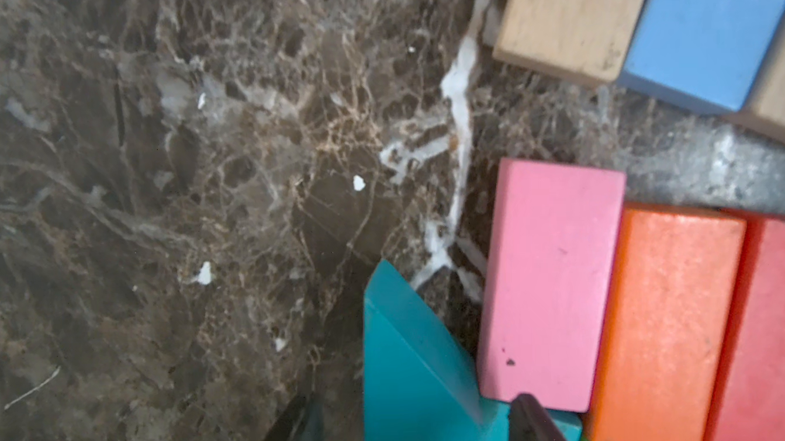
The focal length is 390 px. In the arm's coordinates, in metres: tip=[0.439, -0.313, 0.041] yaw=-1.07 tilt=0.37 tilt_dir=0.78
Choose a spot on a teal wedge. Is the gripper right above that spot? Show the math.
Teal wedge: pixel (415, 358)
Where the gripper would land: (412, 414)
Error right in the image ≈ 0.001 m
Error up in the image ≈ 0.017 m
Image right, in the arm's axes = (cos(yaw), sin(yaw)) = (cos(-1.07), sin(-1.07)) = (0.480, -0.877)
Image up, in the arm's axes = (-sin(yaw), cos(yaw)) = (0.877, 0.480)
Move = error right · image right + error up · image up = 0.001 · (0.480, -0.877) + 0.017 · (0.877, 0.480) = (0.015, 0.007) m
New position = tip + move = (0.439, -0.313) + (0.015, 0.007) = (0.454, -0.306) m
Length of the move = √(0.015² + 0.007²) = 0.017 m
Lined up (within 0.02 m)? 0.017 < 0.02, so yes
